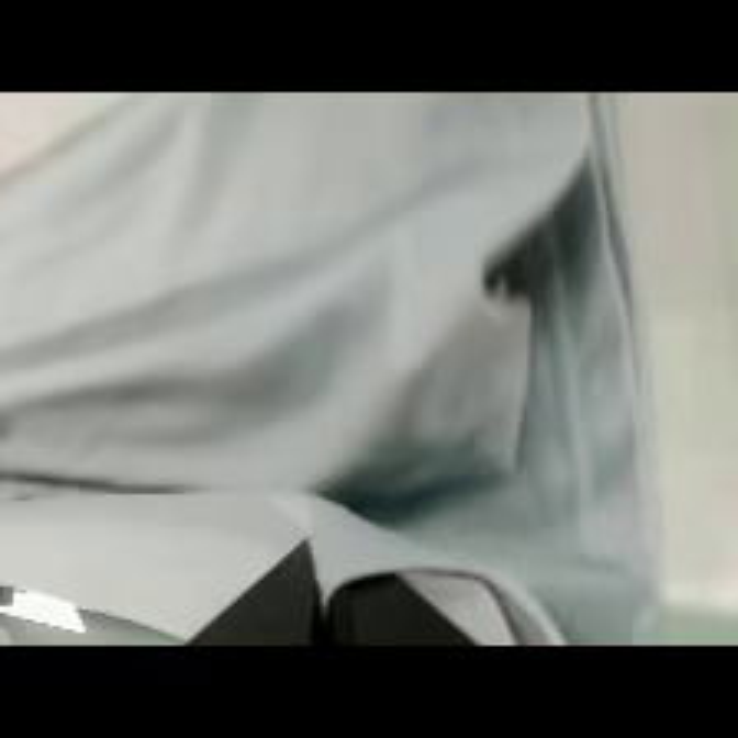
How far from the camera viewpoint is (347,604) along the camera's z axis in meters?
0.158

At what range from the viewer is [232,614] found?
143 millimetres

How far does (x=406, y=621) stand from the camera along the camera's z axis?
141mm

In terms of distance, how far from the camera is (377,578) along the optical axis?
164mm

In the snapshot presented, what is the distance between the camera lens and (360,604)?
0.495ft

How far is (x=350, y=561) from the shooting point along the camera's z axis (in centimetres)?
17.6

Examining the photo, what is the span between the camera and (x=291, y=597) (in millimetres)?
151

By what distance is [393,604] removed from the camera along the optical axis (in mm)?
148
